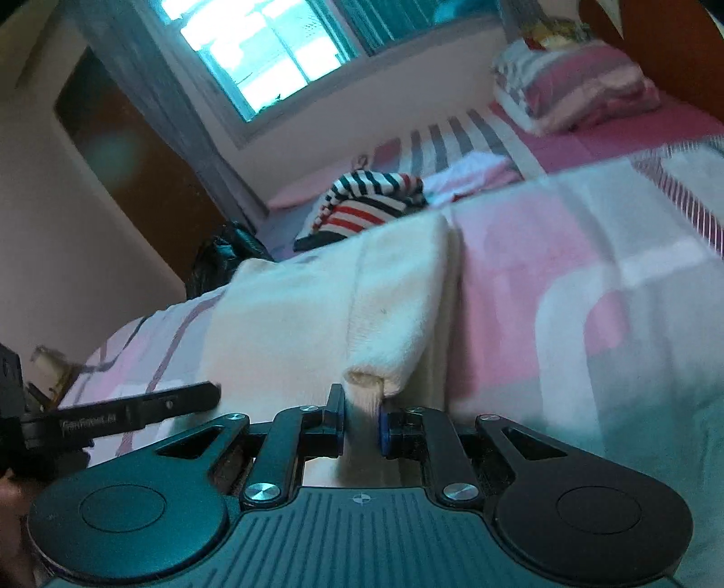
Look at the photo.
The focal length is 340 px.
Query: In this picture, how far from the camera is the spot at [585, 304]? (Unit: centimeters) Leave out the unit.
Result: 13.9
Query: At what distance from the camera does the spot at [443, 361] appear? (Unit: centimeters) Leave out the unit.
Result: 15.2
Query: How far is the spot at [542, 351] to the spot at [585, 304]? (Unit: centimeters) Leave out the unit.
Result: 3.5
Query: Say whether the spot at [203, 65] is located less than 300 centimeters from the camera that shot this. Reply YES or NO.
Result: YES
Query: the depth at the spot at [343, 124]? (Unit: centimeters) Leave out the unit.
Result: 158.0
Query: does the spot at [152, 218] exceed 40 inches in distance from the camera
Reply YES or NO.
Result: YES
